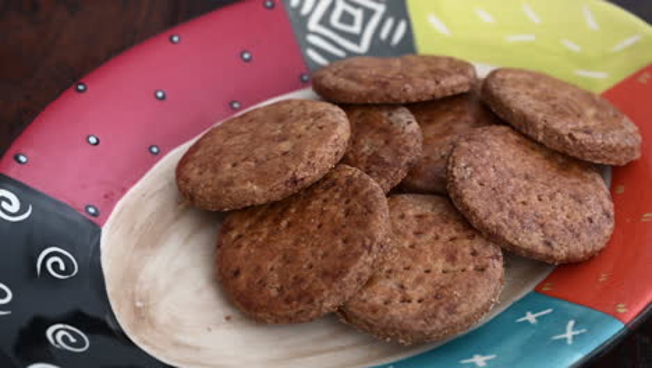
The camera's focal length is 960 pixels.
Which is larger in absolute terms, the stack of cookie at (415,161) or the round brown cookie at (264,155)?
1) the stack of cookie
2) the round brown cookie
1
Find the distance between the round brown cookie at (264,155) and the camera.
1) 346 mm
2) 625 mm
1
